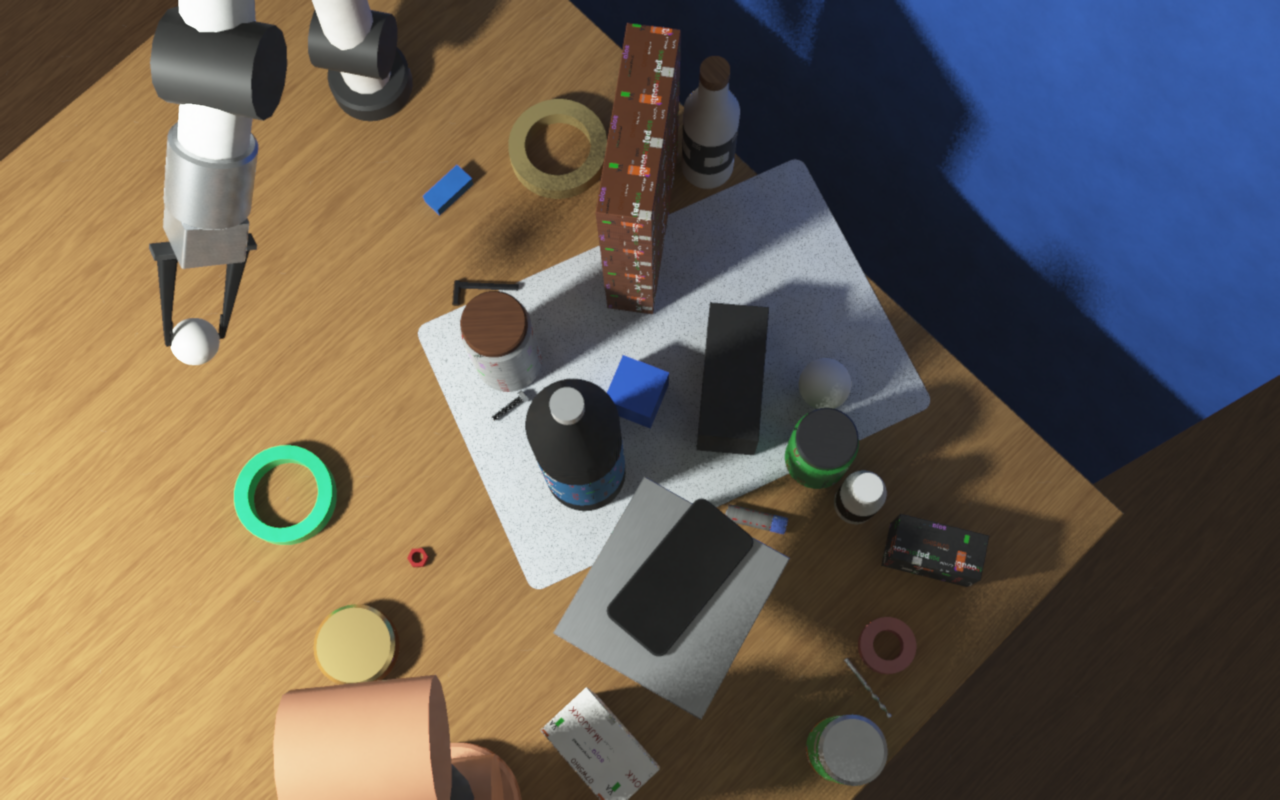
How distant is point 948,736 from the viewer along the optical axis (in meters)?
2.085

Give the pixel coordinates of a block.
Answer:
(448, 190)

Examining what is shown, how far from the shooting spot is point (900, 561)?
140.7 cm

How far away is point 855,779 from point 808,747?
10.3cm

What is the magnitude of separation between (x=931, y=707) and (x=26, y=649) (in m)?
0.962

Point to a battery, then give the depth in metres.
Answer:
(757, 519), 1.460 metres

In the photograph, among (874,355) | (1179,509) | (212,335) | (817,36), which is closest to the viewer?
(212,335)

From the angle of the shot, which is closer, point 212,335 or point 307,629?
point 212,335

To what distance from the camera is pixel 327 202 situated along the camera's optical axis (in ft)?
5.165

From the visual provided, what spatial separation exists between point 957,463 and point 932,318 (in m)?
0.632

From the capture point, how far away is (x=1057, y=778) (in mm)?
2068

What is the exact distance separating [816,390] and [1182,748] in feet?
3.406

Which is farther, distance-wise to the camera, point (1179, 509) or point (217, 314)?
point (1179, 509)

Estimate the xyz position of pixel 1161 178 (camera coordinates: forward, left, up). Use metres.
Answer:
(1.353, -0.517, 0.220)

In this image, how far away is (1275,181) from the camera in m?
1.222

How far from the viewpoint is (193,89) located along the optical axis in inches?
39.94

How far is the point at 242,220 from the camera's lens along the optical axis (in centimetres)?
112.2

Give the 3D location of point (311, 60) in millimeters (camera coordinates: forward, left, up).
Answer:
(1493, 360, 372)

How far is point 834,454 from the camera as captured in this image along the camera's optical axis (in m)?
1.382
